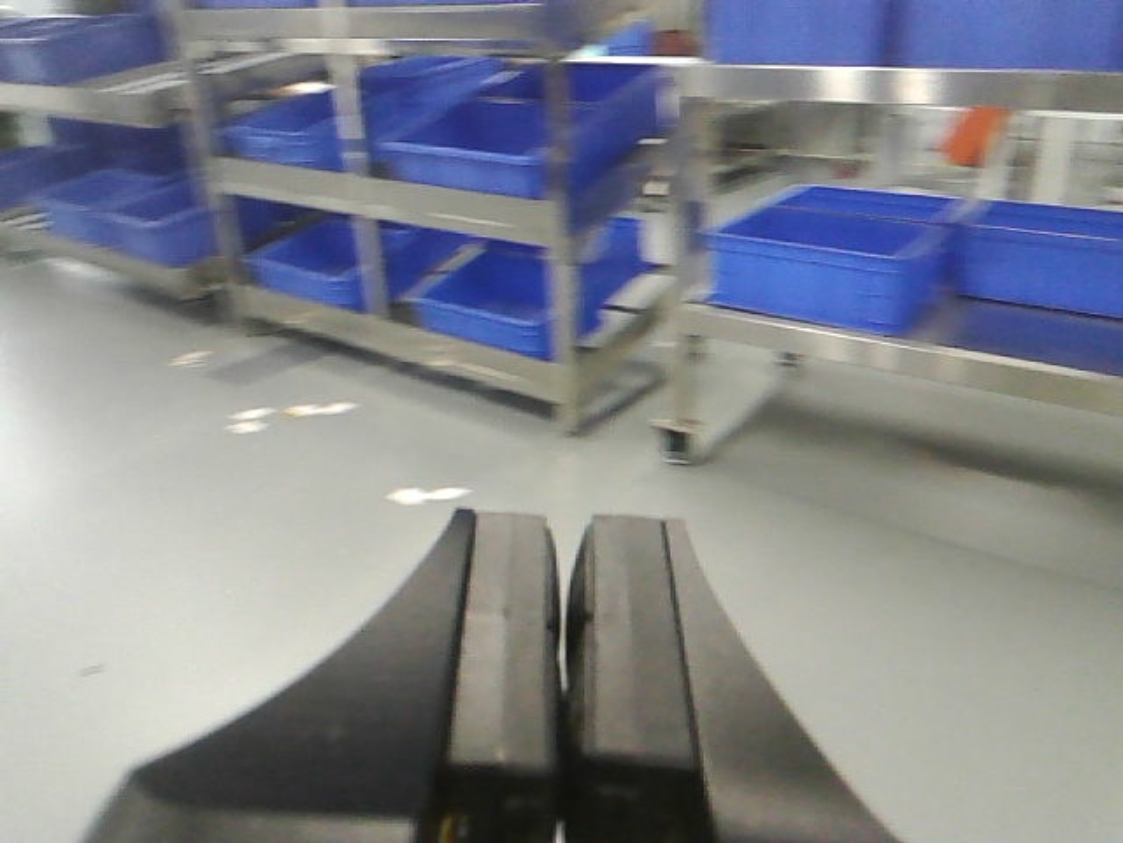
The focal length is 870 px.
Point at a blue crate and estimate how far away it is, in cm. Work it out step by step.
Location: (864, 273)
Opposite edges: (712, 257), (939, 283)
Apparent size = sqrt((939 - 712)**2 + (283 - 257)**2) = 228 px
Physical size ~ 46.9 cm
Depth = focal length * physical size / apparent size = 870 * 46.9 / 228 = 179.0 cm
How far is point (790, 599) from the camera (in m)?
1.509
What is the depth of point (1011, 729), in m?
1.251
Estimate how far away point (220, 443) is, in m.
2.036
